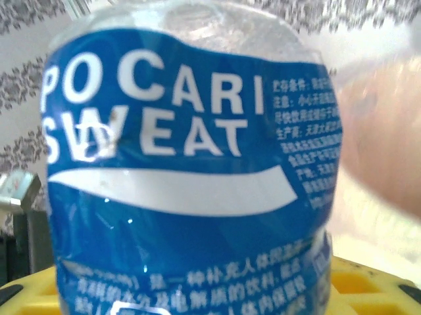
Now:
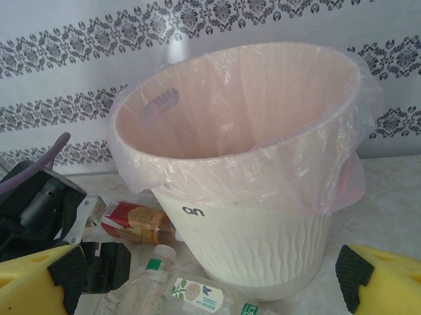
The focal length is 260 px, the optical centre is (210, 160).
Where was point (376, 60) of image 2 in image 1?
out of view
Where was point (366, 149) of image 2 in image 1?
out of view
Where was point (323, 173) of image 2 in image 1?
out of view
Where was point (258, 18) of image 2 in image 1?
out of view
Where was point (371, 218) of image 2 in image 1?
out of view
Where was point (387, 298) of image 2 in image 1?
on the gripper
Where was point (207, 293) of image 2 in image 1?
out of view
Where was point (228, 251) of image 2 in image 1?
out of view
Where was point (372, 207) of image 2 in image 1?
out of view
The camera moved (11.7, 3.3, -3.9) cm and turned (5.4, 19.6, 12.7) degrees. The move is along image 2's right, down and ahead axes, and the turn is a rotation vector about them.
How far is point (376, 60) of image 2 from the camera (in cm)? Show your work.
In image 1: out of view, so can't triangulate
Depth ≈ 44.9 cm
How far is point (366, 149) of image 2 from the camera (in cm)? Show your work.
In image 1: out of view, so can't triangulate
Depth ≈ 56.6 cm
